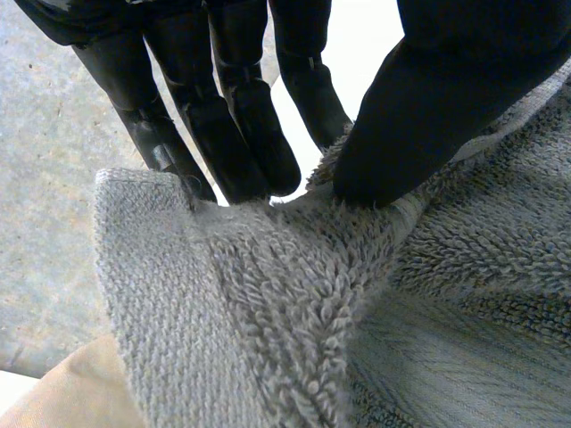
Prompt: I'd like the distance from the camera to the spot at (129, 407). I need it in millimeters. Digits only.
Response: 172

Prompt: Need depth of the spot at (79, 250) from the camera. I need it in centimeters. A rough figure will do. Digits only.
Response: 57

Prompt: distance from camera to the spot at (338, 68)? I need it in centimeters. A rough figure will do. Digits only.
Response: 44

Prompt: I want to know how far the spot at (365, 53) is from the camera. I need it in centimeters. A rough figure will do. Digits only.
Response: 39

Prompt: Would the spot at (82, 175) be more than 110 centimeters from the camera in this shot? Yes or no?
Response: no

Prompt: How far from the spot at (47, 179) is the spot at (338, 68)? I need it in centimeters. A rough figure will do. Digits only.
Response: 46

